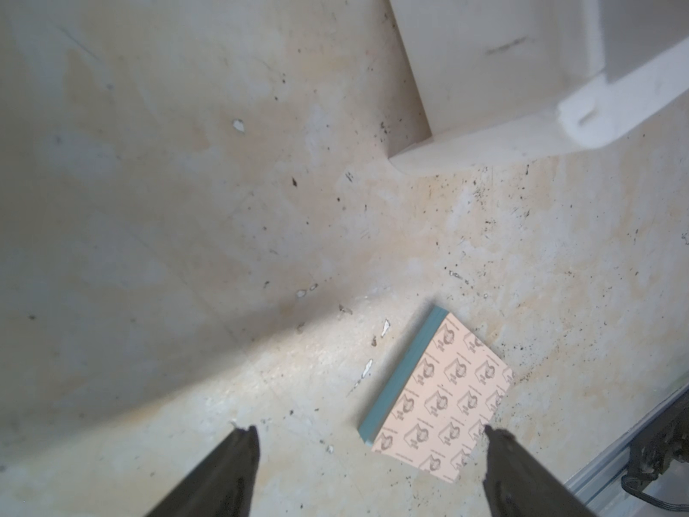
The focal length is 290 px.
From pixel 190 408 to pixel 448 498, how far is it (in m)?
0.177

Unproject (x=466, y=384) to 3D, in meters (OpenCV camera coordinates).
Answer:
(0.071, 0.069, 0.162)

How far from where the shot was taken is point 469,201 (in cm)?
15.2

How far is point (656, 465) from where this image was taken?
0.291m

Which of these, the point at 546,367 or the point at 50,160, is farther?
the point at 546,367

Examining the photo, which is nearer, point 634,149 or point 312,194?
point 312,194

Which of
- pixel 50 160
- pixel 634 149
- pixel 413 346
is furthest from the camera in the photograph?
pixel 634 149

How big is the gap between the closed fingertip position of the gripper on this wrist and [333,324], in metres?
0.049

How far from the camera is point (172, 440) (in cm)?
11.4

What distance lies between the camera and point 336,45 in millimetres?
116

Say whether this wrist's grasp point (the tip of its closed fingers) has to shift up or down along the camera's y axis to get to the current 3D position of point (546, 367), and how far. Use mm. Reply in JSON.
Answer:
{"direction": "down", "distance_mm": 21}

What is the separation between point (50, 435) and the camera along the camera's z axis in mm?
99

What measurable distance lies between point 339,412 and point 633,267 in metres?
0.269

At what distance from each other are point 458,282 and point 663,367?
1.078 feet

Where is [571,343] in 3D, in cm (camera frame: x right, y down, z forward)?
(17.7, 6.2, 21.3)

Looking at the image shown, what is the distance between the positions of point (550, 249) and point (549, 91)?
5.77 inches

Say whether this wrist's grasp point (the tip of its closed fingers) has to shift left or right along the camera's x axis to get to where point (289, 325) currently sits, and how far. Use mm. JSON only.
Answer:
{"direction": "left", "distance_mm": 28}

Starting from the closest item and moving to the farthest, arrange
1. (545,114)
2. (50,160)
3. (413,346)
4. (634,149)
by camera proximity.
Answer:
(545,114) < (50,160) < (413,346) < (634,149)

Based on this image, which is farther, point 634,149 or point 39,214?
point 634,149

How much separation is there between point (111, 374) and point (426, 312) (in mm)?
135

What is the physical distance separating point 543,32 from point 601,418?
0.331 meters

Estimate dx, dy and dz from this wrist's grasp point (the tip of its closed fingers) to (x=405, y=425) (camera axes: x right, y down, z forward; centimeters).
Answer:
(2.7, 2.8, 5.6)

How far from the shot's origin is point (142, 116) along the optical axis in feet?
0.319

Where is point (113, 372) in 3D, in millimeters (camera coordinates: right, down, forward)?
(-81, 37, 104)

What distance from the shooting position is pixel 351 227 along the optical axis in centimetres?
12.9

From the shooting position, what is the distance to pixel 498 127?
78mm

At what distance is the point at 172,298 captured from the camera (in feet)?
0.351
